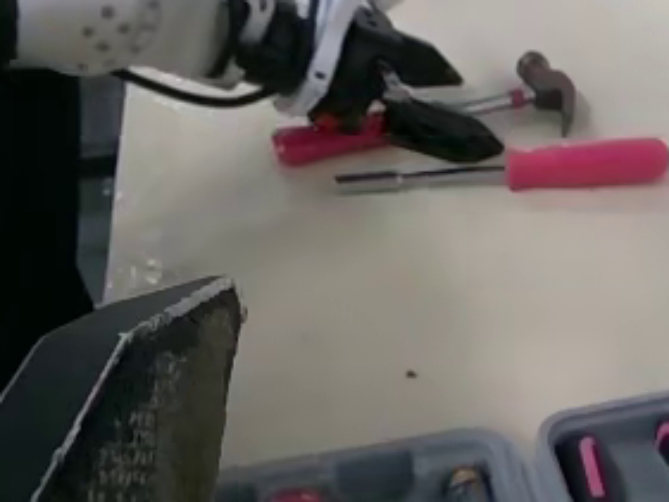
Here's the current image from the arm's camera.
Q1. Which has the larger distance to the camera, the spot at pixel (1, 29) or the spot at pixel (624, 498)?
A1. The more distant is the spot at pixel (1, 29).

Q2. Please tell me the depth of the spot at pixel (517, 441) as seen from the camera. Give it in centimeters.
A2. Its depth is about 34.2 cm.

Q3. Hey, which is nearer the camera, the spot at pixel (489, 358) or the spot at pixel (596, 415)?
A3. Pretty sure it's the spot at pixel (596, 415).

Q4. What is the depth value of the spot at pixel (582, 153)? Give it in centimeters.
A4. 47.3 cm, roughly.

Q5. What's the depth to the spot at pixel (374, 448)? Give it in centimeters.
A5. It's 32.5 cm away.

